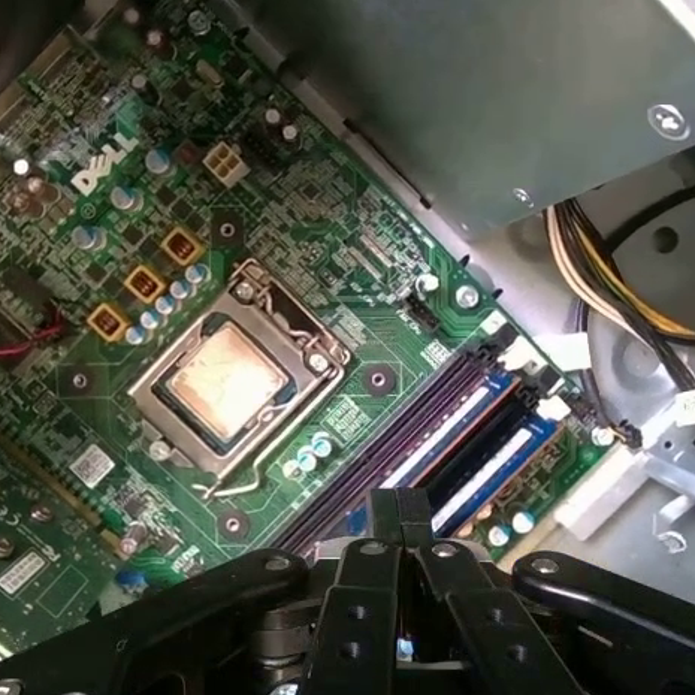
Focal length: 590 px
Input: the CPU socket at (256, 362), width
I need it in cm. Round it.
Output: 7 centimeters
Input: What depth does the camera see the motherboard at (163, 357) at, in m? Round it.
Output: 0.21 meters
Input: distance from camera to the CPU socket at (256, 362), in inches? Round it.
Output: 8 inches
